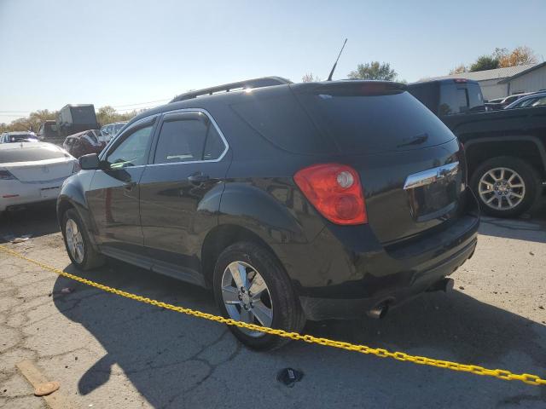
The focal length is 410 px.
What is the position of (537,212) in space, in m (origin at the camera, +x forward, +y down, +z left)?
(6.18, 0.12, -3.97)

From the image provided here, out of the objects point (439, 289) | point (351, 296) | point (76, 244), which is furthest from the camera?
point (76, 244)

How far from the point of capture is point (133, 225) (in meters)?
3.83

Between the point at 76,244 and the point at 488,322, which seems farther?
the point at 76,244

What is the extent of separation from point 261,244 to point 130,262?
6.32 ft

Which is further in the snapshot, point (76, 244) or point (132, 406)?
point (76, 244)

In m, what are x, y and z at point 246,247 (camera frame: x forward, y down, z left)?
(2.72, 0.28, 0.18)

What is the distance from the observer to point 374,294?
231cm

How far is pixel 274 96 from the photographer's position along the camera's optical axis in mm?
2775

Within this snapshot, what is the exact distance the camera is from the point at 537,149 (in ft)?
17.6

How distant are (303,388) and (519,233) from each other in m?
4.07

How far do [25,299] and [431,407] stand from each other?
406cm

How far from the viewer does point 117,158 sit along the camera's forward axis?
4227 millimetres

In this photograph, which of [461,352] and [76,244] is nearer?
[461,352]

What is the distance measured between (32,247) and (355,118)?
592cm

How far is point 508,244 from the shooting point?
4.83m

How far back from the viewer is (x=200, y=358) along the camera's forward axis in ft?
9.64

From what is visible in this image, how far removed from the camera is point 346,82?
2848mm

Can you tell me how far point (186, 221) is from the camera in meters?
3.17

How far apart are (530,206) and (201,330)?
4787 millimetres

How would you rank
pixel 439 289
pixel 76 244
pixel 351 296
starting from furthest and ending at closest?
pixel 76 244 > pixel 439 289 > pixel 351 296

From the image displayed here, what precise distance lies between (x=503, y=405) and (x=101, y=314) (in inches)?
127

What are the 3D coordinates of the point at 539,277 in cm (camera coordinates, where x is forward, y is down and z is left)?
(386, 68, -249)
